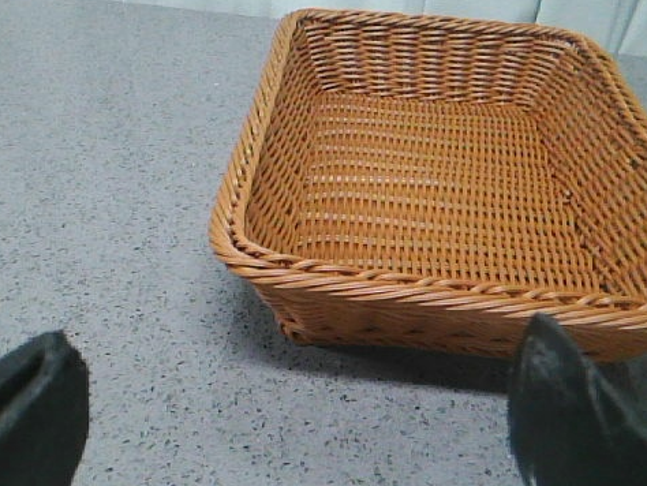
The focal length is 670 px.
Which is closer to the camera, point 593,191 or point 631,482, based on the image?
point 631,482

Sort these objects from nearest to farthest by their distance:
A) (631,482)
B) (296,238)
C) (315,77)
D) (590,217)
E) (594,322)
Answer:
1. (631,482)
2. (594,322)
3. (296,238)
4. (590,217)
5. (315,77)

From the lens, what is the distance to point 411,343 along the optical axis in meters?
0.318

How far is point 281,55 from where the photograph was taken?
46.3 centimetres

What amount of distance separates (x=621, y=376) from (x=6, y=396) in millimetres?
314

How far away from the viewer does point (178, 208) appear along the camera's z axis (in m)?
0.413

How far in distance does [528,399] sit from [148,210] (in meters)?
0.341

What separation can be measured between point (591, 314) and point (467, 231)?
14.1 cm

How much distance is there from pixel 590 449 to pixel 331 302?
197mm

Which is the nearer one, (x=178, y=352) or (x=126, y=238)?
(x=178, y=352)

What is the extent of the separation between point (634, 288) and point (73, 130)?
37.9 centimetres

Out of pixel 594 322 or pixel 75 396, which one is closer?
pixel 75 396

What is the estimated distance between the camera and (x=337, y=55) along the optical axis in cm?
53.8

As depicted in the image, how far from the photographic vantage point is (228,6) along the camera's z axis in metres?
0.713

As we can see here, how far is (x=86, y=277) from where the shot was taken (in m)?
0.355

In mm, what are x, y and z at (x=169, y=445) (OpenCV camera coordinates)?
(-63, 83, 276)

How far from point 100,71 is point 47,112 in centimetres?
8.6

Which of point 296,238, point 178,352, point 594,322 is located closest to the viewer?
point 594,322

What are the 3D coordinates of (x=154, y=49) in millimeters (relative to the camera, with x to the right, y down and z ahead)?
(-155, -178, 616)

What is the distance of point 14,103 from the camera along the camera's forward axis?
19.93 inches

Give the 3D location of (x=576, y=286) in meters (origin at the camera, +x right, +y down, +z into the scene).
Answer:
(0.139, 0.024, 0.371)

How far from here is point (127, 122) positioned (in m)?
0.497

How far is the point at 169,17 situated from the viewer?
69.0 cm
